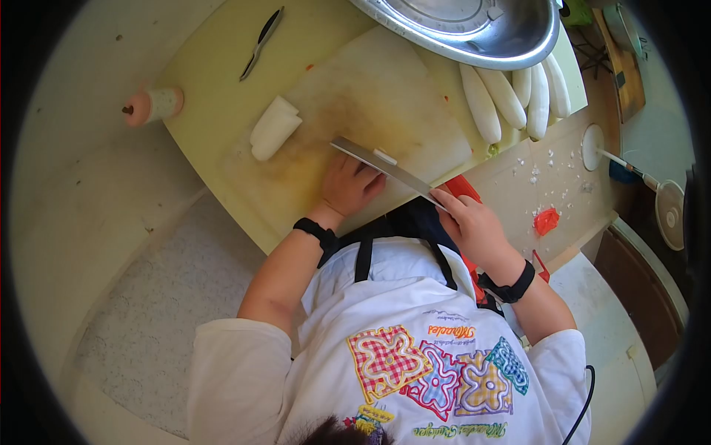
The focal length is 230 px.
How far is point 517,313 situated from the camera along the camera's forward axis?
0.867 feet

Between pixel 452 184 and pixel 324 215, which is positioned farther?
pixel 452 184

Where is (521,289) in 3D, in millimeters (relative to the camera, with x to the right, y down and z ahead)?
(244, 98, 257)

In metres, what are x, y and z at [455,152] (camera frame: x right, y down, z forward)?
(0.198, -0.138, 0.398)

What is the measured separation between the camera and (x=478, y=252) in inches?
11.38

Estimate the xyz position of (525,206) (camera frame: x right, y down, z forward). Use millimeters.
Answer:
(1291, -123, 1358)

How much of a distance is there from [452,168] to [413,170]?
0.275 feet

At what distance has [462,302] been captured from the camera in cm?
27.6

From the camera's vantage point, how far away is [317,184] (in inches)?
16.81

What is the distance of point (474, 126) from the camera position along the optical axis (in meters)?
0.367

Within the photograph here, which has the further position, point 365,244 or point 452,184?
point 452,184

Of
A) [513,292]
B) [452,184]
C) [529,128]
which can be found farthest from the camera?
[452,184]

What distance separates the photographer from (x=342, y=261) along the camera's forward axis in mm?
423

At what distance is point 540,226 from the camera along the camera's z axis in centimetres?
140.7

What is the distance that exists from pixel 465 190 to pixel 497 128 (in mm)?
589

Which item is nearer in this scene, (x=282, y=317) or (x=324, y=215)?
(x=282, y=317)

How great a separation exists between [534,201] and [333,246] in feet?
5.561

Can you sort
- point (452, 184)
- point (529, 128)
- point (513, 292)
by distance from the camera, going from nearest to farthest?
point (513, 292) < point (529, 128) < point (452, 184)

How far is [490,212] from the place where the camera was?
0.944 ft

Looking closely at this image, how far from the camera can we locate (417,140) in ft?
1.268

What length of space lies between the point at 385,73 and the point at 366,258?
0.318 metres

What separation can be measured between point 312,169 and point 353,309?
0.863 feet

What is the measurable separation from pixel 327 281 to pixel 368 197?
173mm
